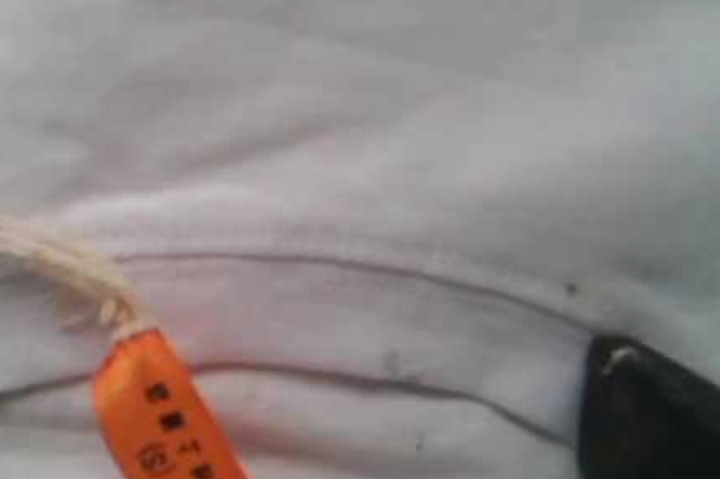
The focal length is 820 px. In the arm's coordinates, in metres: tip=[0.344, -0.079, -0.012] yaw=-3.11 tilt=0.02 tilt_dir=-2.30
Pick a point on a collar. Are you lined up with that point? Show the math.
Collar: pixel (391, 308)
Where the gripper would land: (263, 392)
Offset right in the picture ≈ 0.018 m
Offset up in the picture ≈ 0.013 m
Picture right, in the arm's axes = (cos(yaw), sin(yaw)) = (cos(-3.11), sin(-3.11)) = (-1.000, -0.032)
Picture up, in the arm's axes = (-sin(yaw), cos(yaw)) = (0.032, -1.000)
Move = offset right · picture right + offset up · picture up = 0.018 · (-1.000, -0.032) + 0.013 · (0.032, -1.000) = (-0.018, -0.014) m
New position = tip + move = (0.344, -0.079) + (-0.018, -0.014) = (0.326, -0.093) m
Distance to move = √((-0.018)² + (-0.014)²) = 0.023 m
Lined up (within 0.02 m)? 0.023 ≥ 0.02, so no
